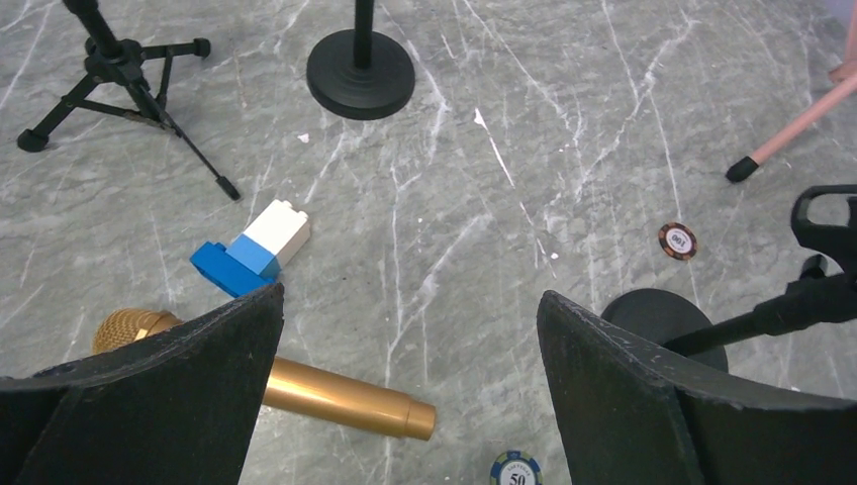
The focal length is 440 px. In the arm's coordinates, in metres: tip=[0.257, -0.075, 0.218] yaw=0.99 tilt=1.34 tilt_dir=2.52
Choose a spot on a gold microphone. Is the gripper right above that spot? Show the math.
Gold microphone: pixel (310, 391)
Going straight down, the gripper lands at: (378, 383)
Error right in the picture: about -0.047 m
Error up in the picture: about -0.012 m
Picture right, in the arm's axes = (cos(yaw), sin(yaw)) = (cos(0.99), sin(0.99)) = (0.549, 0.836)
Picture up, in the arm's axes = (-sin(yaw), cos(yaw)) = (-0.836, 0.549)
Move = error right * picture right + error up * picture up = -0.047 * (0.549, 0.836) + (-0.012) * (-0.836, 0.549) = (-0.016, -0.046) m
Goal = tip + move = (0.257, -0.075) + (-0.016, -0.046) = (0.241, -0.121) m
Distance to move = sqrt((-0.016)^2 + (-0.046)^2) = 0.049 m
Lined up (within 0.02 m)? 0.049 >= 0.02, so no
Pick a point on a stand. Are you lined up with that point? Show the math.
Stand: pixel (361, 78)
Going straight down, the gripper lands at: (378, 383)
Error right in the picture: about -0.034 m
Error up in the picture: about 0.283 m
Picture right, in the arm's axes = (cos(yaw), sin(yaw)) = (cos(0.99), sin(0.99)) = (0.549, 0.836)
Picture up, in the arm's axes = (-sin(yaw), cos(yaw)) = (-0.836, 0.549)
Move = error right * picture right + error up * picture up = -0.034 * (0.549, 0.836) + 0.283 * (-0.836, 0.549) = (-0.255, 0.127) m
Goal = tip + move = (0.257, -0.075) + (-0.255, 0.127) = (0.002, 0.052) m
Distance to move = sqrt((-0.255)^2 + 0.127^2) = 0.285 m
Lined up (within 0.02 m)? 0.285 >= 0.02, so no
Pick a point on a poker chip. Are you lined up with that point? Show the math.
Poker chip: pixel (676, 237)
Going straight down, the gripper lands at: (378, 383)
Error right in the picture: about 0.285 m
Error up in the picture: about 0.144 m
Picture right, in the arm's axes = (cos(yaw), sin(yaw)) = (cos(0.99), sin(0.99)) = (0.549, 0.836)
Picture up, in the arm's axes = (-sin(yaw), cos(yaw)) = (-0.836, 0.549)
Move = error right * picture right + error up * picture up = 0.285 * (0.549, 0.836) + 0.144 * (-0.836, 0.549) = (0.036, 0.317) m
Goal = tip + move = (0.257, -0.075) + (0.036, 0.317) = (0.293, 0.242) m
Distance to move = sqrt(0.036^2 + 0.317^2) = 0.319 m
Lined up (within 0.02 m)? 0.319 >= 0.02, so no
